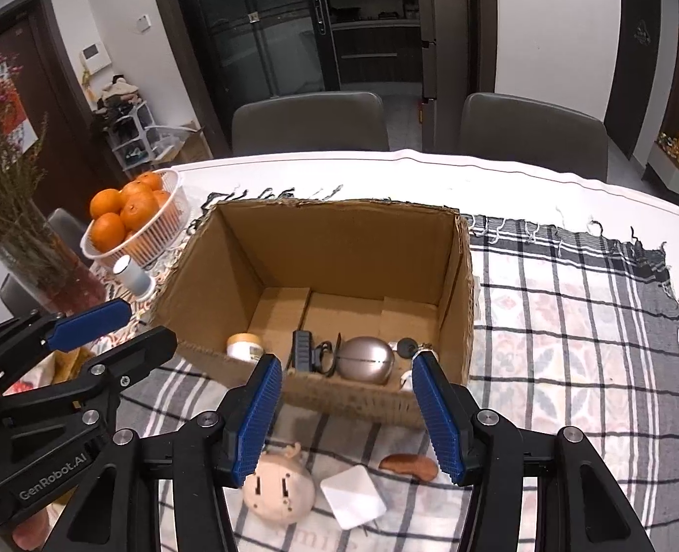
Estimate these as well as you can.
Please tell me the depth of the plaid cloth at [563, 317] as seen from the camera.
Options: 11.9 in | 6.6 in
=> 11.9 in
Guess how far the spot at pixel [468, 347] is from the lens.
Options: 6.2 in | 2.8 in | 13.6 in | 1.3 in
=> 6.2 in
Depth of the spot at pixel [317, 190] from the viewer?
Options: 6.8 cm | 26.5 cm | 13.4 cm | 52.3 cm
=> 52.3 cm
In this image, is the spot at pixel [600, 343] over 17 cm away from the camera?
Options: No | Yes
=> Yes
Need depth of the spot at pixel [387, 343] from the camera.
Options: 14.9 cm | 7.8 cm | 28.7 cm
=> 28.7 cm
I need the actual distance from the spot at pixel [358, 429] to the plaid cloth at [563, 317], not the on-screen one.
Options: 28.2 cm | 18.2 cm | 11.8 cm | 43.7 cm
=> 28.2 cm
